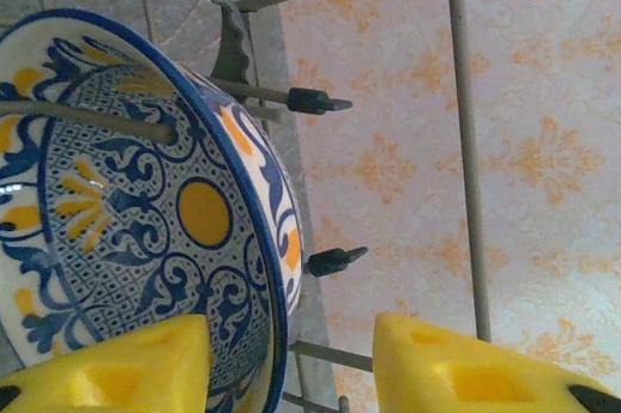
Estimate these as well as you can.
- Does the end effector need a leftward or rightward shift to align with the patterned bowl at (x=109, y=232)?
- left
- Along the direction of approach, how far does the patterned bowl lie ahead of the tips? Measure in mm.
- roughly 71 millimetres
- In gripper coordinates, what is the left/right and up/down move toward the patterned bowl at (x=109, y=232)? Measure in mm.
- left 66 millimetres / down 25 millimetres
